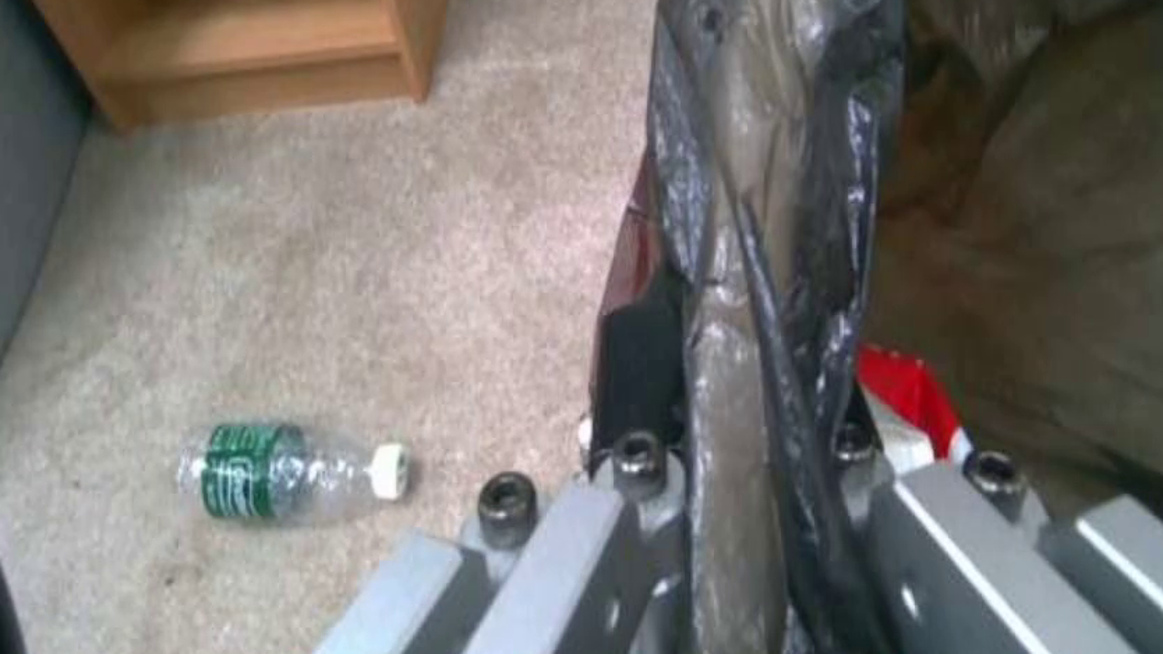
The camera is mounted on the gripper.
How long is the green-labelled bottle at (x=276, y=470), measured along its longest visible side?
Answer:
8.0 in.
